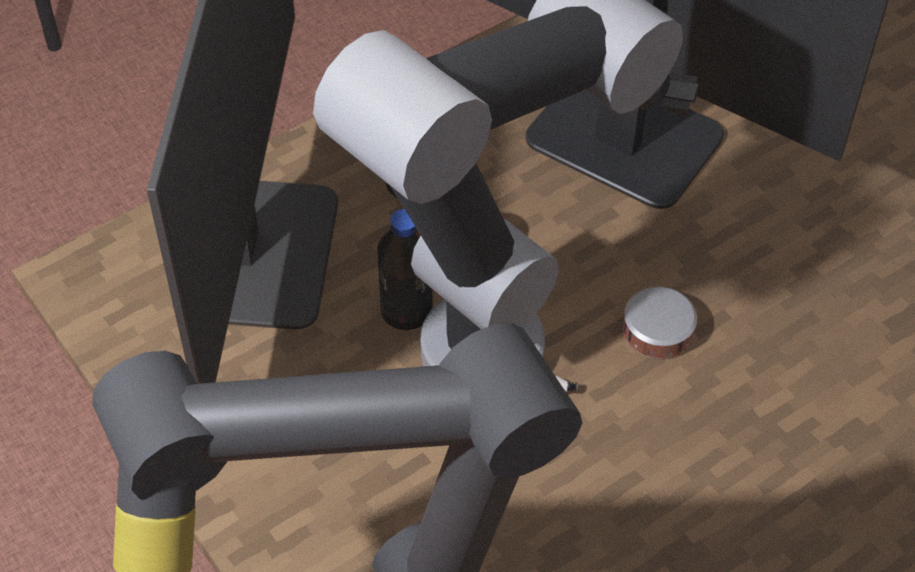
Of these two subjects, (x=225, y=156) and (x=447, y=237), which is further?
(x=225, y=156)

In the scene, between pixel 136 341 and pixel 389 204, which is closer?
pixel 136 341

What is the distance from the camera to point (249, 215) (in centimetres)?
186.8

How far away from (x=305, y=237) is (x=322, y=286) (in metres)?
0.08

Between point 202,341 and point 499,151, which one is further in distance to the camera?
point 499,151

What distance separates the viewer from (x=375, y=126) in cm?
141.0

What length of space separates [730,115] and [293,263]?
2.013ft

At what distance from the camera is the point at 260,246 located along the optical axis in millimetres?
1980

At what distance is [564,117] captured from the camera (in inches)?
83.13

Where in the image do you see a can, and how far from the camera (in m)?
[659, 322], 1.884 m

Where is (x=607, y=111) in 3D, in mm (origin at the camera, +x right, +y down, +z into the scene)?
(189, -220, 2038)

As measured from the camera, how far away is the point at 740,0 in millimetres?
1818

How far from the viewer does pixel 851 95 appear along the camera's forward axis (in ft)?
5.98

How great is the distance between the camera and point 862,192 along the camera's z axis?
6.728 ft

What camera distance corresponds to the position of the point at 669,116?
6.936ft

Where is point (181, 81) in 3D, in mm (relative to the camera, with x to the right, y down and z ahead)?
(-255, -188, 1493)

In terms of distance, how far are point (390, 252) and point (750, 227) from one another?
1.582ft

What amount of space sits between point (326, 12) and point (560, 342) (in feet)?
4.98
